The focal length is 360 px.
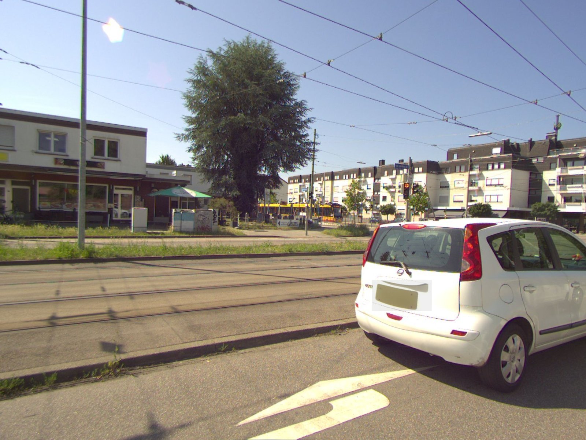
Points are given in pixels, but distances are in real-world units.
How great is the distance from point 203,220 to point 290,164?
19.7 meters

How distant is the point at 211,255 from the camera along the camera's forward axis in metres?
11.1

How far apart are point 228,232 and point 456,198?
59968mm

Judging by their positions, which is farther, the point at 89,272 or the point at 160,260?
the point at 160,260

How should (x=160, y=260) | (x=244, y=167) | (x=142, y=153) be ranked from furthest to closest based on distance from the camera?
1. (x=244, y=167)
2. (x=142, y=153)
3. (x=160, y=260)

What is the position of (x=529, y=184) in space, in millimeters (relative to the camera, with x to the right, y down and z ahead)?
(41822, -6032, 66668)

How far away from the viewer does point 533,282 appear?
367 centimetres

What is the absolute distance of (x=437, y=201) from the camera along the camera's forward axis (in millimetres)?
74891

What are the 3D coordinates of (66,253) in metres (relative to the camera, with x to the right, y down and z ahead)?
(-5.85, 0.83, 8.97)

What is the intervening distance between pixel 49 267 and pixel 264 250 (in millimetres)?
6266

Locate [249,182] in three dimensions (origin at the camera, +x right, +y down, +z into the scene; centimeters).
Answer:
(-462, -376, 3795)

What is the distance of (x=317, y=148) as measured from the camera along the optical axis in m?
41.2

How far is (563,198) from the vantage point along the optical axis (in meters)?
65.0

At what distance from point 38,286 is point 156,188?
22120 mm

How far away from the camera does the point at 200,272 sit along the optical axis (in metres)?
8.42

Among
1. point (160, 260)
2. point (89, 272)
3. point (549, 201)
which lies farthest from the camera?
point (549, 201)

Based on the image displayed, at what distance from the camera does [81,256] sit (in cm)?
906

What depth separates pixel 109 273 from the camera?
302 inches

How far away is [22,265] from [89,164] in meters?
18.4

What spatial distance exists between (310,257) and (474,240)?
8.72m

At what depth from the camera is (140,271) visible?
8.09 meters

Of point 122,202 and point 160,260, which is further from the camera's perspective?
point 122,202

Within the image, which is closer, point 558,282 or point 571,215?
point 558,282
